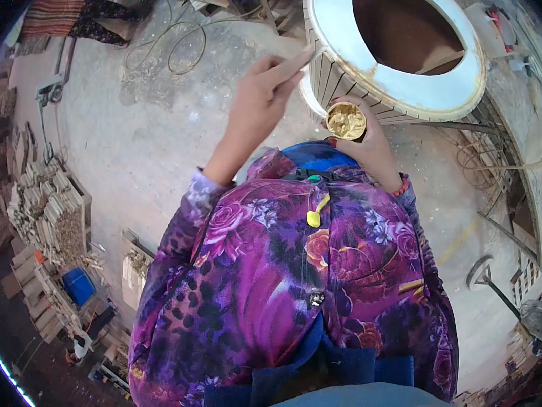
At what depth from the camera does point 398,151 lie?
105.6 cm

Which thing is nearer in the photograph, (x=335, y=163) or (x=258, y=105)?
(x=258, y=105)

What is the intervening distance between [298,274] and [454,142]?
1.471m

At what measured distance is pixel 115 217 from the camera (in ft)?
5.219

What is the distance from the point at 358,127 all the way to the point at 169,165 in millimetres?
1281

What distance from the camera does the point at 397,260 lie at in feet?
0.533

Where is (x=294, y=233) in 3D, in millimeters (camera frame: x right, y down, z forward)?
(20, 26, 179)

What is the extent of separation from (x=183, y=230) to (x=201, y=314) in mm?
156

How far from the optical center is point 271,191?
214 mm

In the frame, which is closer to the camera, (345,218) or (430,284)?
(345,218)

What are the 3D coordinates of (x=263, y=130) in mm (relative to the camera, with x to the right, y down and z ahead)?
(-9, -83, 227)

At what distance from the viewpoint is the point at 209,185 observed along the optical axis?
0.255 meters

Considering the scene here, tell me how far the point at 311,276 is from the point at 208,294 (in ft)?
0.276

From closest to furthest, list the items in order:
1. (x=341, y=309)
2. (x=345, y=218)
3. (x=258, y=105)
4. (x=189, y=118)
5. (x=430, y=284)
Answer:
1. (x=341, y=309)
2. (x=345, y=218)
3. (x=258, y=105)
4. (x=430, y=284)
5. (x=189, y=118)

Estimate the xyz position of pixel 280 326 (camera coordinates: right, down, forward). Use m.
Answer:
(0.007, 0.092, 0.137)

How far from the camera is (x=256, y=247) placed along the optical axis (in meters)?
0.173

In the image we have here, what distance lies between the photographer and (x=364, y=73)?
0.704 feet

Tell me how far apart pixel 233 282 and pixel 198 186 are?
0.485ft

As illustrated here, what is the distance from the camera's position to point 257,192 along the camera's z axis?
0.216 m

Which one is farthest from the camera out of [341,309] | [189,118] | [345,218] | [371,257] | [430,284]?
[189,118]

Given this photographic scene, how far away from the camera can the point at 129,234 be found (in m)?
1.541

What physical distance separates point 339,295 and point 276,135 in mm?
1113

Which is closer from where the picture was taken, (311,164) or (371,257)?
(371,257)
